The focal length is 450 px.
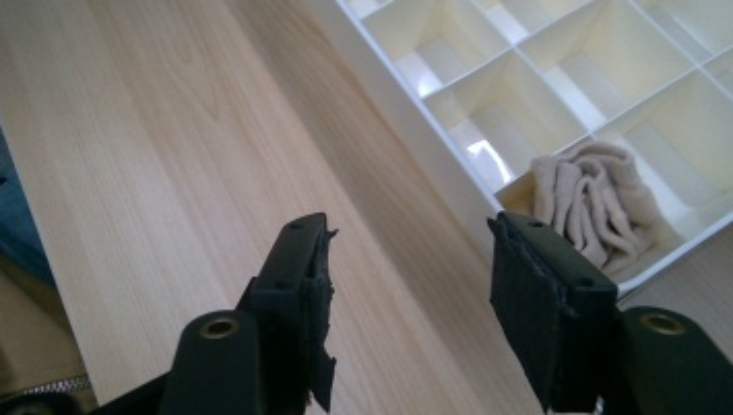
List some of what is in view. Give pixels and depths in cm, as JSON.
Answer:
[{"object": "cloth", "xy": [591, 209], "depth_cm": 18.5}]

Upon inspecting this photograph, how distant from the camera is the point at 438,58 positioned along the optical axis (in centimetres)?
27.6

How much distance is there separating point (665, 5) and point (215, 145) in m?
0.288

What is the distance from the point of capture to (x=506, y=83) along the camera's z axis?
0.794ft

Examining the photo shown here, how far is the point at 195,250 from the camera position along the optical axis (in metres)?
0.255

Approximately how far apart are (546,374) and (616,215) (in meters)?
0.136

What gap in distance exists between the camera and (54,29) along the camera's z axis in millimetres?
317

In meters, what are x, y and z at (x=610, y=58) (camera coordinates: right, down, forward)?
(0.138, -0.084, 0.252)

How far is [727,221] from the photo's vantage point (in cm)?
15.6

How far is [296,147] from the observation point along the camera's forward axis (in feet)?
0.884

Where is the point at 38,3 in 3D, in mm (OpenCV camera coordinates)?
(-236, -147, 326)

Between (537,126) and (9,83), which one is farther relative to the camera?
(9,83)

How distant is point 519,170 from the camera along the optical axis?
24.9cm

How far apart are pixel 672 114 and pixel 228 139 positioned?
0.249m

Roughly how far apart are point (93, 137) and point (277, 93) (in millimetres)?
120

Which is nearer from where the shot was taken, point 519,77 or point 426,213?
point 519,77

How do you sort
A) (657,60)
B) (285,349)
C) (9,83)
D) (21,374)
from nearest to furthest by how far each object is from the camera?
(285,349) → (657,60) → (21,374) → (9,83)

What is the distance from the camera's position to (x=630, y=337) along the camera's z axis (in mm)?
63
